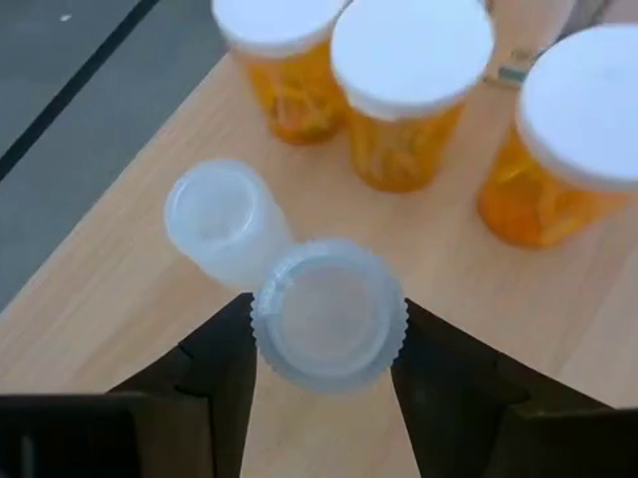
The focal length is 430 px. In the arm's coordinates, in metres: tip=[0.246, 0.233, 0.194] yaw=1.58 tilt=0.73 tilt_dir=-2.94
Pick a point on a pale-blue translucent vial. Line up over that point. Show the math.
Pale-blue translucent vial: at (327, 315)
Spot straight below the gripper: (327, 317)
Gap right in the picture: about 0.002 m
Gap up in the picture: about -0.004 m
Picture right, in the arm's axes = (cos(yaw), sin(yaw)) = (cos(1.58), sin(1.58)) = (-0.009, 1.000)
Picture up, in the arm's axes = (-sin(yaw), cos(yaw)) = (-1.000, -0.009)
Move = gap right * picture right + gap up * picture up = 0.002 * (-0.009, 1.000) + (-0.004) * (-1.000, -0.009) = (0.004, 0.002) m
Goal = tip + move = (0.246, 0.233) + (0.004, 0.002) = (0.250, 0.235) m
Length of the move = sqrt(0.004^2 + 0.002^2) = 0.004 m
Lined up already (within 0.02 m)? 0.004 < 0.02, so yes
